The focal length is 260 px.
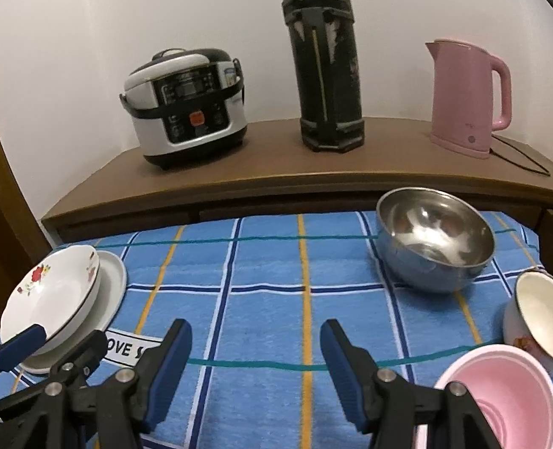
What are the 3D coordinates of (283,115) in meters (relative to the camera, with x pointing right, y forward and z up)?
(0.023, 0.667, 0.298)

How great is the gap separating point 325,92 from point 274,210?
0.193 metres

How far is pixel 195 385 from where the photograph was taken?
16.5cm

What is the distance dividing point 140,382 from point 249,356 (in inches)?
5.24

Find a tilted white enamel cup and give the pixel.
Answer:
(546, 316)

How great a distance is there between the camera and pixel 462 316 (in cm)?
18.6

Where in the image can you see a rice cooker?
(185,109)

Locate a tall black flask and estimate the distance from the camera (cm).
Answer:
(323, 62), 31.5 cm

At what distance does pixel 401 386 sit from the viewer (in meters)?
0.064

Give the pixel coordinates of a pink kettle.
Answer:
(470,96)

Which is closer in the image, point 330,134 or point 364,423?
point 364,423

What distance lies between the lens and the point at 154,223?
39.1cm

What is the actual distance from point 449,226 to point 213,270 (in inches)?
10.20

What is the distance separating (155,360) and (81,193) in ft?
1.787

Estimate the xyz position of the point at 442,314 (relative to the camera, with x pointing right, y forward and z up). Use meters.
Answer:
(0.154, 0.193, -0.075)

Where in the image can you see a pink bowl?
(504, 409)

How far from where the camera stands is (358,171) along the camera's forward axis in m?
0.337

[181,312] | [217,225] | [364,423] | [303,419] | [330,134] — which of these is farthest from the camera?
[330,134]

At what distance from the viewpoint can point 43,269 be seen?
257 millimetres

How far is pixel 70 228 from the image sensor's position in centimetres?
41.2

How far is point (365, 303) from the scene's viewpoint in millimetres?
216

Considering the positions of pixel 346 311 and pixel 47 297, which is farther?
pixel 47 297

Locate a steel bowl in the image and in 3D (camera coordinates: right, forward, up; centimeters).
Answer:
[431,240], at (16.5, 24.1, -1.2)
